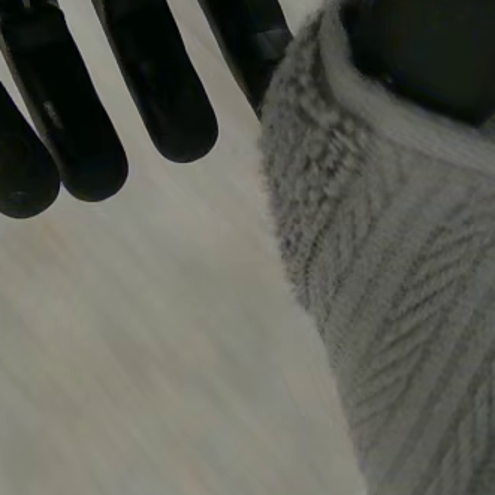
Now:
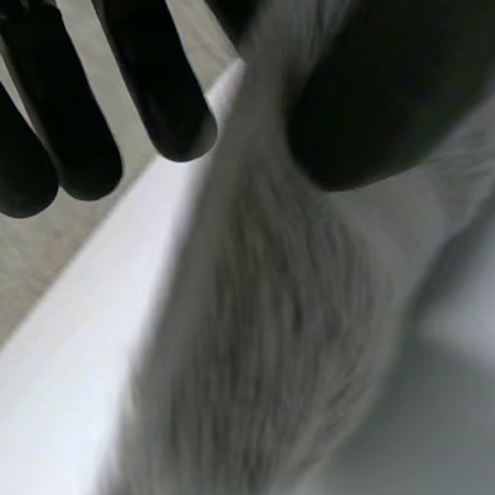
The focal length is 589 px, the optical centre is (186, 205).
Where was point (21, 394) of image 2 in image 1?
out of view
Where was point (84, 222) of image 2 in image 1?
out of view
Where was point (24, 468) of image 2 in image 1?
out of view
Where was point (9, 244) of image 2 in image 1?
out of view
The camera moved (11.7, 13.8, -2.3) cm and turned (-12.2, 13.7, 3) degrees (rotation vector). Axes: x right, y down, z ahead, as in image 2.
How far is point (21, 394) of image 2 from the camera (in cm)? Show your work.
In image 1: out of view, so can't triangulate
Estimated depth ≈ 47.8 cm
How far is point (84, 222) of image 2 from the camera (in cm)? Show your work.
In image 1: out of view, so can't triangulate
Estimated depth ≈ 62.8 cm
